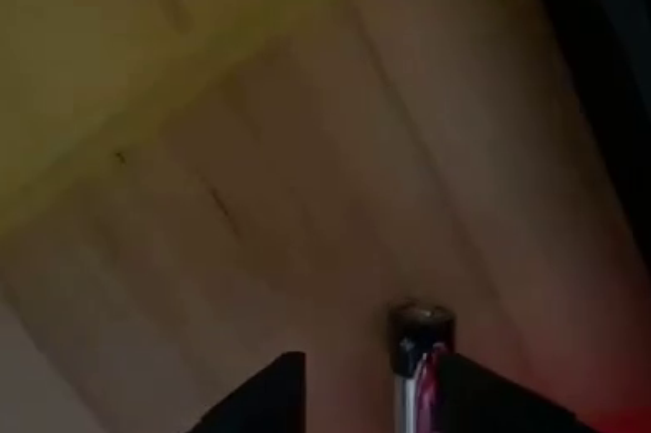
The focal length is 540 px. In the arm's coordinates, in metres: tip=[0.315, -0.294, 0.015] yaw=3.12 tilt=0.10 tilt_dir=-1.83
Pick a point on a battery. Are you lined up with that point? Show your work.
Battery: pixel (422, 322)
Going straight down, the gripper lands at: (359, 338)
Error right in the picture ~ 0.012 m
Error up in the picture ~ 0.007 m
Picture right, in the arm's axes = (cos(yaw), sin(yaw)) = (cos(3.12), sin(3.12)) = (-1.000, 0.022)
Picture up, in the arm's axes = (-sin(yaw), cos(yaw)) = (-0.022, -1.000)
Move = error right * picture right + error up * picture up = 0.012 * (-1.000, 0.022) + 0.007 * (-0.022, -1.000) = (-0.012, -0.007) m
Target = tip + move = (0.315, -0.294) + (-0.012, -0.007) = (0.303, -0.301) m
Distance to move = sqrt((-0.012)**2 + (-0.007)**2) = 0.014 m
Lined up (within 0.02 m)? 0.014 < 0.02, so yes
